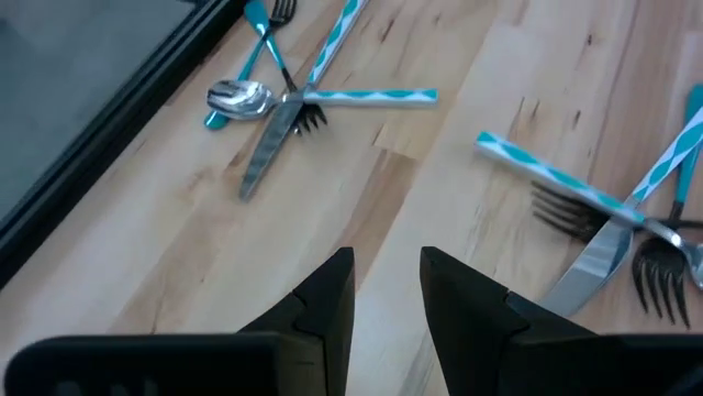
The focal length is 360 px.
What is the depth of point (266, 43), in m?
0.320
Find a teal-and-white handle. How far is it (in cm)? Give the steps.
Position in the image: (401, 98)
Endpoints: (303, 99), (436, 97)
Apparent size = sqrt((436 - 303)^2 + (99 - 97)^2) = 133 px
Actual size: about 10.1 cm
Depth = focal length * actual size / apparent size = 360 * 10.1 / 133 = 27.3 cm
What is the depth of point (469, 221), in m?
0.219
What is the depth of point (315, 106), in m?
0.276
